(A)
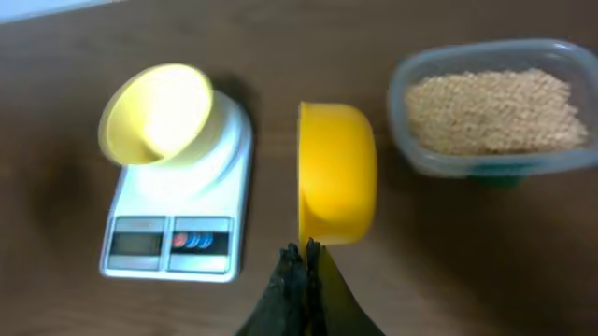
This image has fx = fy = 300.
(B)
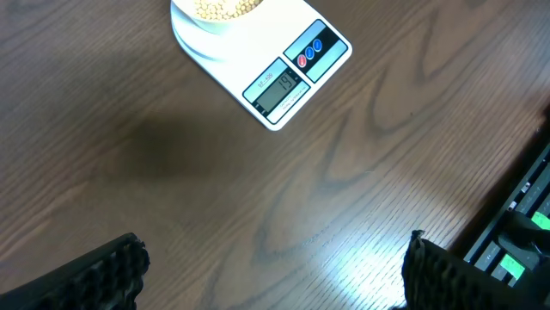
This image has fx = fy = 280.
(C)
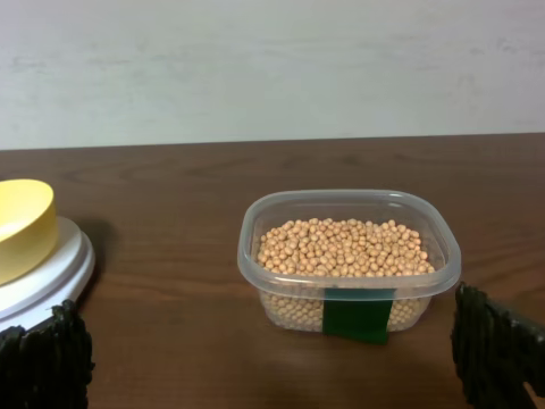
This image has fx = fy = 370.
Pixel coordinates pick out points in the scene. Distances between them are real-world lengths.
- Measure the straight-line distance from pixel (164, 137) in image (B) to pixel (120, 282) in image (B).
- 11.2 in
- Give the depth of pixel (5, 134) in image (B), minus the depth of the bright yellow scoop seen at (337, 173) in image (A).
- 9.4 in
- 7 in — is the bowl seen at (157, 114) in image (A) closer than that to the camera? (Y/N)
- N
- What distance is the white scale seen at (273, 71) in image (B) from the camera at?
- 13.4 in
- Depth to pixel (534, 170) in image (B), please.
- 13.0 in
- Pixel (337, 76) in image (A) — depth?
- 14.9 in
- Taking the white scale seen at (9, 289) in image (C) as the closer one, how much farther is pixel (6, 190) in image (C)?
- 2.1 in
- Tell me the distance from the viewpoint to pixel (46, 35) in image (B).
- 14.5 in
